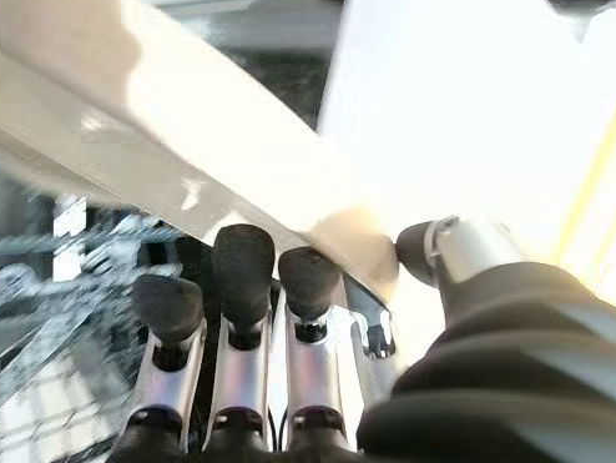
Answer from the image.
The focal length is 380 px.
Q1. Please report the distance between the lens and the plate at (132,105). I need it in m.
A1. Its depth is about 0.067 m.

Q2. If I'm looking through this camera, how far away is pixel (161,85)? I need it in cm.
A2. Estimated at 7.0 cm.

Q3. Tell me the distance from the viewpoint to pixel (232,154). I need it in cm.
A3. Close to 7.6 cm.

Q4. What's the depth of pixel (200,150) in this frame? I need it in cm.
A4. Roughly 7.2 cm from the viewpoint.

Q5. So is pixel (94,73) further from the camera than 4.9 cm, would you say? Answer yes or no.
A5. Yes

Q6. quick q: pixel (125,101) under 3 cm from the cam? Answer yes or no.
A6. No

